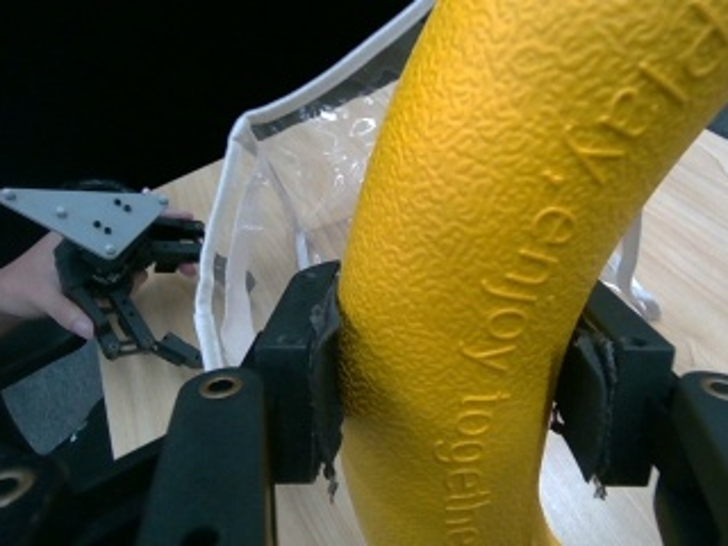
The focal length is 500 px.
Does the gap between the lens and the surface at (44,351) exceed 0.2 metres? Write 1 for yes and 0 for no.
1

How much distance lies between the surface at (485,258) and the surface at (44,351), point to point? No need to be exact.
0.55 metres.

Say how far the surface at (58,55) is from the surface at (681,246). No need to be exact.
1.07 metres.

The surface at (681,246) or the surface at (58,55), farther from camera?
The surface at (58,55).

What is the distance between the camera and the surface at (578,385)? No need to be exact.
0.08 metres.

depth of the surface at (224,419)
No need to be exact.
0.06 metres.

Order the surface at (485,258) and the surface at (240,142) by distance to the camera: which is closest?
The surface at (485,258).

